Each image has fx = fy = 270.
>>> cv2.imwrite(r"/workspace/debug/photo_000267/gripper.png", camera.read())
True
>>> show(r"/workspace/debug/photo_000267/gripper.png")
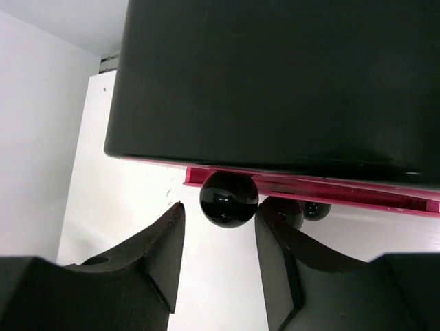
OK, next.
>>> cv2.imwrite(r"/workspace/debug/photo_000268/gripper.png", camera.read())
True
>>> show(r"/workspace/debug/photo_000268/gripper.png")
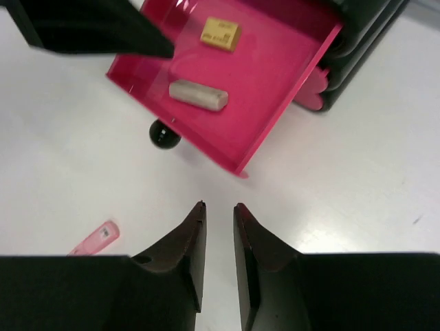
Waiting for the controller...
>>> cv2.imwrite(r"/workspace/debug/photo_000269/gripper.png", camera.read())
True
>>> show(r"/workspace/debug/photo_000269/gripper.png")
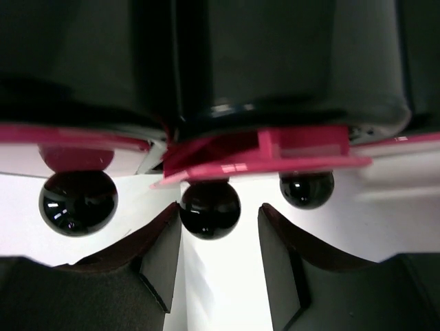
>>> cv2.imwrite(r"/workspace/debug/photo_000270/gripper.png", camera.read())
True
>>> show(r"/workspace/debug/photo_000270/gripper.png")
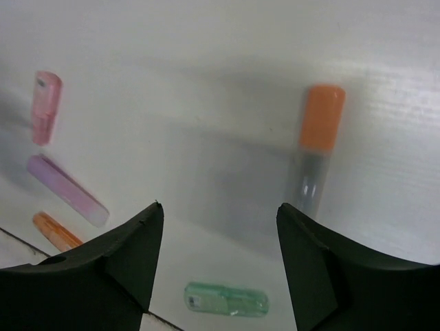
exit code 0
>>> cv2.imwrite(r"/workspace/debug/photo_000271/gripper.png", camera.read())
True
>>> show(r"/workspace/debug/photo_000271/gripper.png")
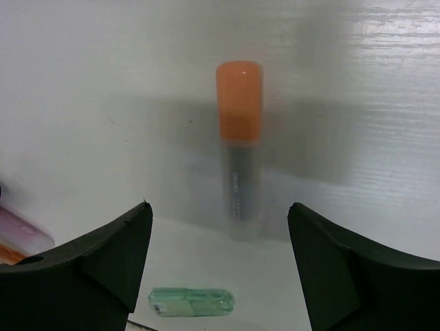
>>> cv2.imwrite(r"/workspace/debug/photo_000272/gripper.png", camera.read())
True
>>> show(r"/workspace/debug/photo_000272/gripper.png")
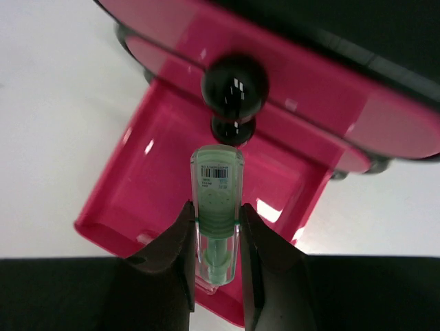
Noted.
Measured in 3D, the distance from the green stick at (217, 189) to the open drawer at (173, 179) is 5 inches.
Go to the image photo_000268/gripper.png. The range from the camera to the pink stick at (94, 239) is 14 inches.
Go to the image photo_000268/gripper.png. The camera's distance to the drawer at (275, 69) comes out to 9 inches.
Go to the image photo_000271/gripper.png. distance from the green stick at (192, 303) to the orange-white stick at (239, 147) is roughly 6 inches
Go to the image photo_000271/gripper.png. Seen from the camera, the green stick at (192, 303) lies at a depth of 9 inches.
